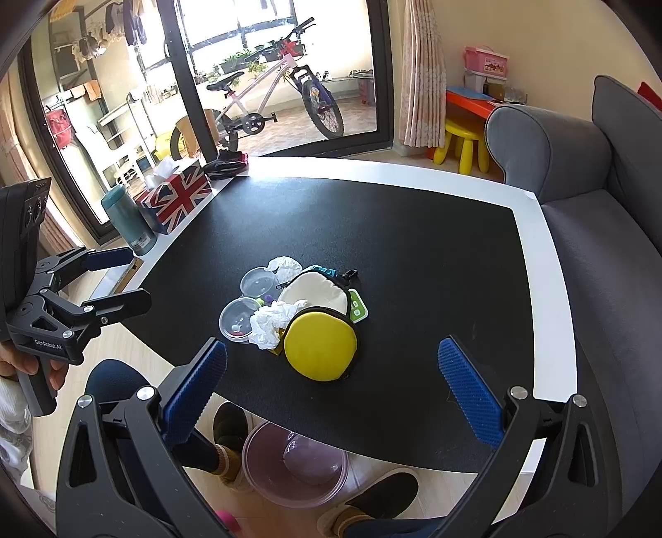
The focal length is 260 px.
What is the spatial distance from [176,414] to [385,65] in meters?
1.62

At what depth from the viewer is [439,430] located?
20.3 centimetres

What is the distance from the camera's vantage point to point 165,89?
1.83 metres

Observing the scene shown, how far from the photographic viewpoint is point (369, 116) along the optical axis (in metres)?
1.94

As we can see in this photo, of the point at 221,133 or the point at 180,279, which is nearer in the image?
the point at 180,279

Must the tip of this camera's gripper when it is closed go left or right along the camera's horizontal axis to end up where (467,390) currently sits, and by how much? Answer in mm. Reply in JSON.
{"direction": "right", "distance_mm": 52}

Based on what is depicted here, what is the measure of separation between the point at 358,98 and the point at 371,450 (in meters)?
2.87

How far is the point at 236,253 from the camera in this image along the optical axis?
405 millimetres

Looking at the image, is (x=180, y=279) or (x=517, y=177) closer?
(x=180, y=279)

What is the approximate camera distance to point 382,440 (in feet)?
0.68

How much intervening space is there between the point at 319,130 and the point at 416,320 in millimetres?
1493

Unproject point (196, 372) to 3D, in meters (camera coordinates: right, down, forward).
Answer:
(-0.051, 0.039, 0.081)

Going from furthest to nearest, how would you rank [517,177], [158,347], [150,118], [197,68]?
[150,118]
[197,68]
[517,177]
[158,347]

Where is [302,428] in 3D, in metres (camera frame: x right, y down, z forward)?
(-0.029, 0.165, 0.225)

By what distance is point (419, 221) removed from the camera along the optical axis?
1.308 feet

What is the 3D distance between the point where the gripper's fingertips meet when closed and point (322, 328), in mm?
115

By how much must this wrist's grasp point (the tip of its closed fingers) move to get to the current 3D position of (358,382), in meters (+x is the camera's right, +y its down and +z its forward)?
(0.028, 0.085, 0.123)

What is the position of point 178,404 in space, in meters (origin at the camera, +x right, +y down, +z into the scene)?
(-0.051, 0.046, 0.066)

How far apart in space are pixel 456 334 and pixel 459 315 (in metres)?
0.03

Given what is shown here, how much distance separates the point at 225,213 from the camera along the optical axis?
0.49 m

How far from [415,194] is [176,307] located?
1.517ft

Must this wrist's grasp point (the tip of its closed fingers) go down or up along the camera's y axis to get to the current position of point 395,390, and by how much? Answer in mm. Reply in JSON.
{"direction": "down", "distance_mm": 91}

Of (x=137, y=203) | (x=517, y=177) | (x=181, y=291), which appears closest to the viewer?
(x=181, y=291)

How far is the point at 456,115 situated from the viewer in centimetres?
117.9

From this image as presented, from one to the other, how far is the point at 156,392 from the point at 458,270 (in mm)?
356

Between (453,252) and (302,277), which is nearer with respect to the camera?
(302,277)

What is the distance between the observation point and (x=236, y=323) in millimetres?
303
